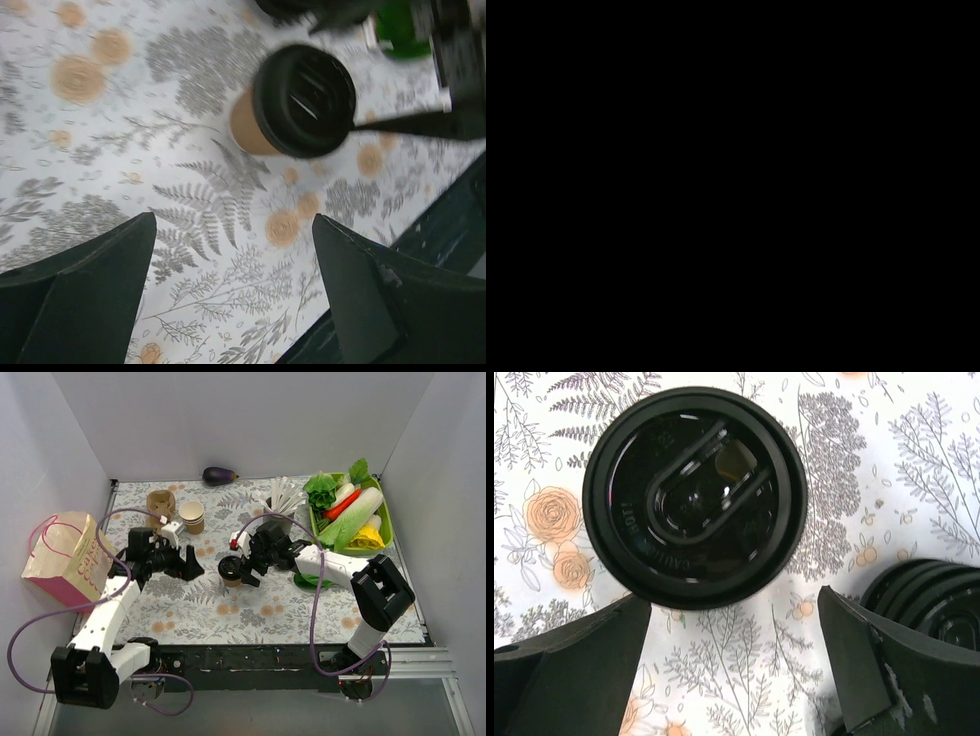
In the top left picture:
fingers to the cup @ column 302, row 99 how far
No need to be exact. -> 11 centimeters
